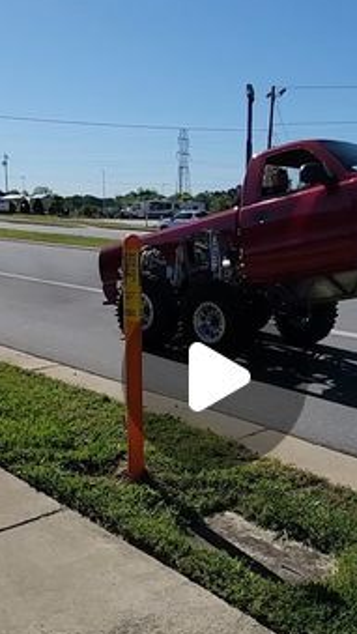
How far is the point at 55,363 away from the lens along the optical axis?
26.2ft

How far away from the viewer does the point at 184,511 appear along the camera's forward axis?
3958mm

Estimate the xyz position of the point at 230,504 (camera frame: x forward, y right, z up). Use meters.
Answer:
(4.10, 0.27, -0.97)

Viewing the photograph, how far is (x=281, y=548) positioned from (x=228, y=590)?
51cm

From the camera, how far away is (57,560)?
3.47m

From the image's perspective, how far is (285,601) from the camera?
3.05 metres

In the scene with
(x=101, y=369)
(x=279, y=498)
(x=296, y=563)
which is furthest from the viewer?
(x=101, y=369)

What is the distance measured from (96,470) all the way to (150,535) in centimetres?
100

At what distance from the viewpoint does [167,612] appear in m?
3.03

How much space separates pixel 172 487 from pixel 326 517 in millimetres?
878

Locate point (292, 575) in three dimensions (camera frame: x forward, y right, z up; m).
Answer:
(3.35, 0.49, -1.10)

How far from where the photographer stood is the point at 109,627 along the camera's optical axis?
294 centimetres

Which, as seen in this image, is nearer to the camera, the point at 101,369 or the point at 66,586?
the point at 66,586

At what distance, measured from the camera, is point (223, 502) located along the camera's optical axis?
4.09 metres

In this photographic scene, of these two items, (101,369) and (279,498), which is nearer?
(279,498)

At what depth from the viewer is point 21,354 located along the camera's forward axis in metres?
8.50

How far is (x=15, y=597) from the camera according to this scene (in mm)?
3158

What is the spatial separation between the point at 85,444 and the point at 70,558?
1.48 m

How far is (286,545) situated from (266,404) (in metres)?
2.82

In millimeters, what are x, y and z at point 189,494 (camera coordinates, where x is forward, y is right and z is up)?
(4182, 59, -937)

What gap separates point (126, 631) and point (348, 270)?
473 cm

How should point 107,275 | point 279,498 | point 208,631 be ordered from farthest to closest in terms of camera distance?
point 107,275
point 279,498
point 208,631

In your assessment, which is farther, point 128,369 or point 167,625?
point 128,369
